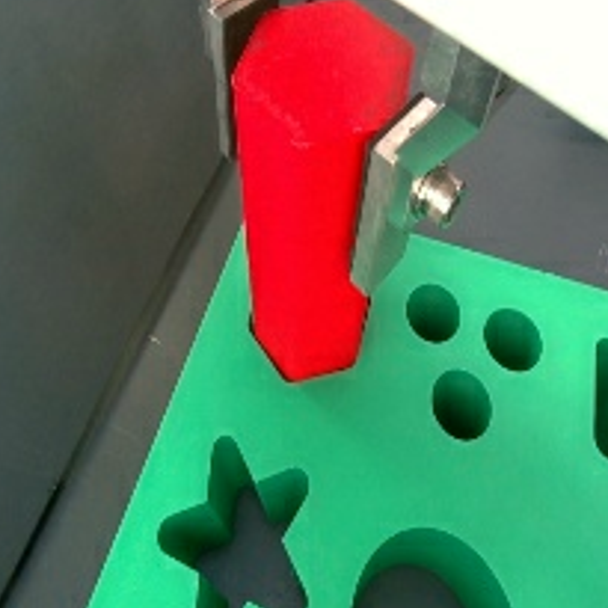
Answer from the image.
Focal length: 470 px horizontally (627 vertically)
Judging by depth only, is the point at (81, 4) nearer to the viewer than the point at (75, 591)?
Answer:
no
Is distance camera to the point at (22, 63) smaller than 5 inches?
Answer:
no
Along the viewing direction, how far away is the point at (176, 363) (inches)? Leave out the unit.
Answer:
9.9
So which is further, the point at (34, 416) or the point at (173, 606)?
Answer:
point at (34, 416)
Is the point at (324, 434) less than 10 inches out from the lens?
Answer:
yes
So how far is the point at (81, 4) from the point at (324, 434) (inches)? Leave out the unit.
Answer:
8.6
